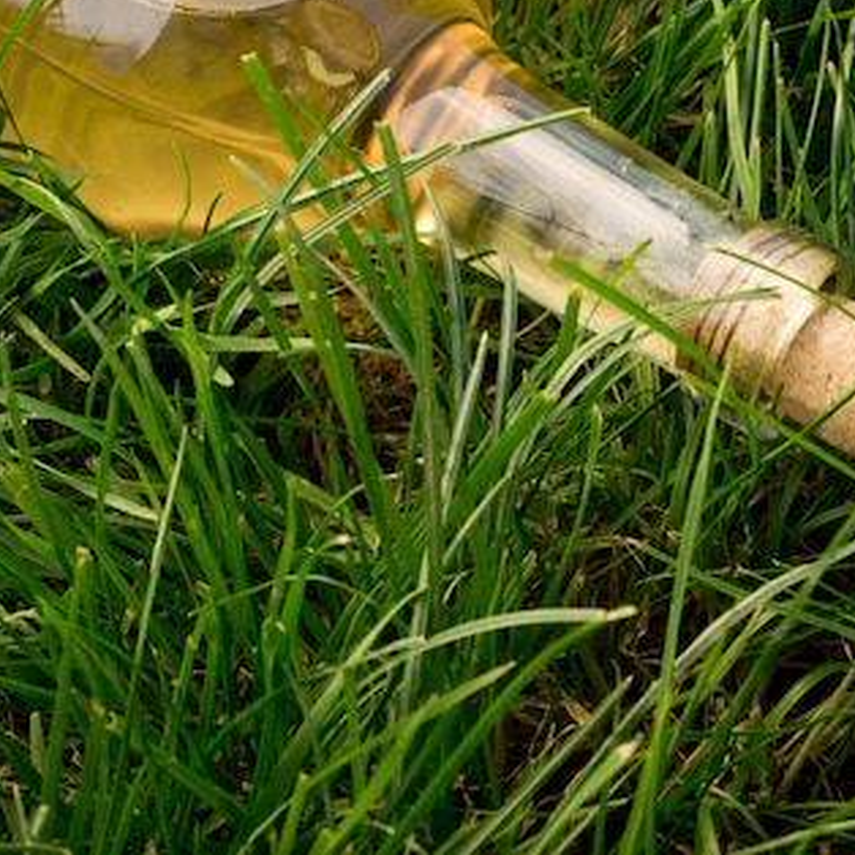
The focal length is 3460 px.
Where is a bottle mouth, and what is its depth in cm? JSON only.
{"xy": [763, 300], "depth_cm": 46.6}
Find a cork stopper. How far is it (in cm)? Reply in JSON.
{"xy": [840, 360], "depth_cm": 46.5}
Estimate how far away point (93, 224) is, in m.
0.515
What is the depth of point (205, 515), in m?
0.476
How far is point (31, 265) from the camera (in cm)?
52.3
